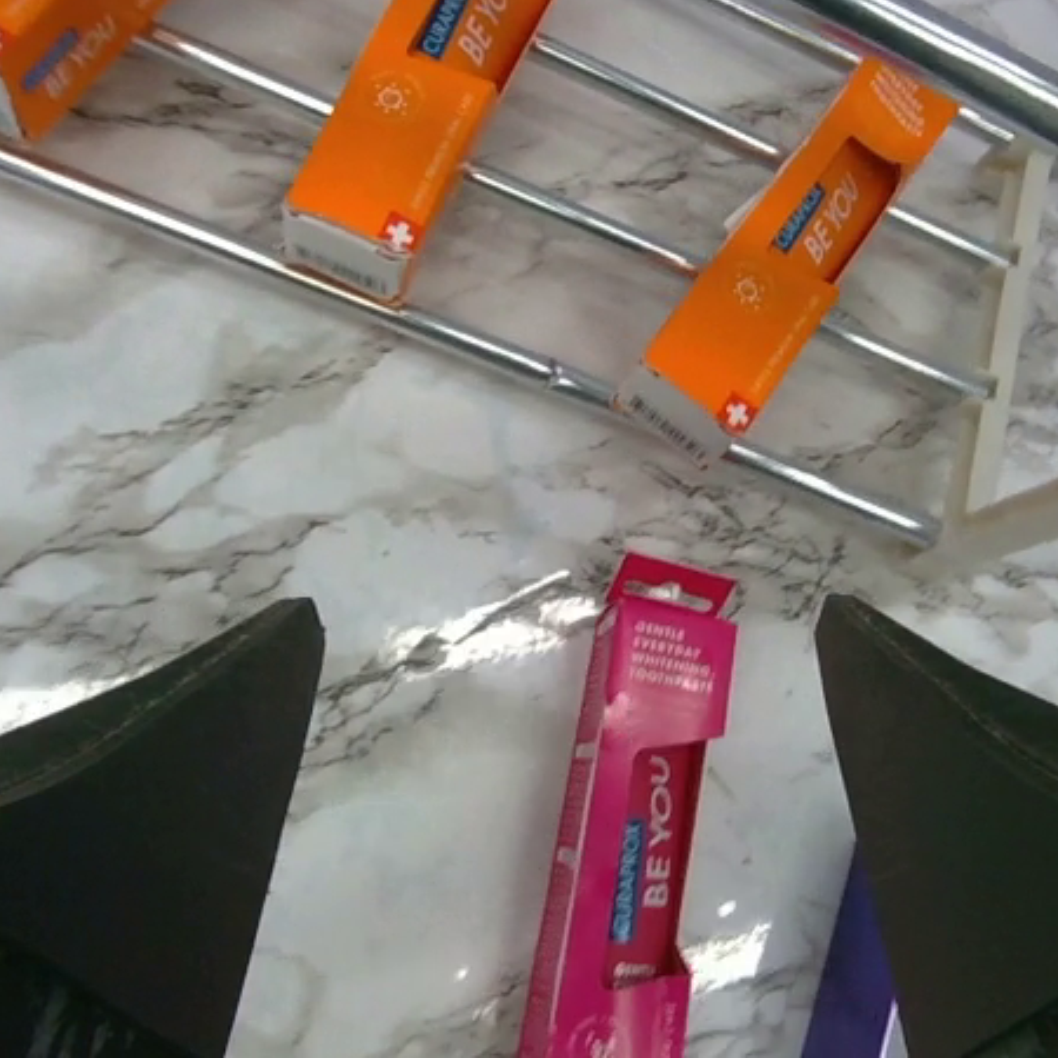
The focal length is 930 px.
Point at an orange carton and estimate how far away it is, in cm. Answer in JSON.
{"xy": [713, 365], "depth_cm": 25.9}
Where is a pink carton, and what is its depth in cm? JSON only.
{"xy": [607, 998], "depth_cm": 23.6}
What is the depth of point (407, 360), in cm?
30.0
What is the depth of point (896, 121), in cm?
30.7
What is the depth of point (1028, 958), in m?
0.076
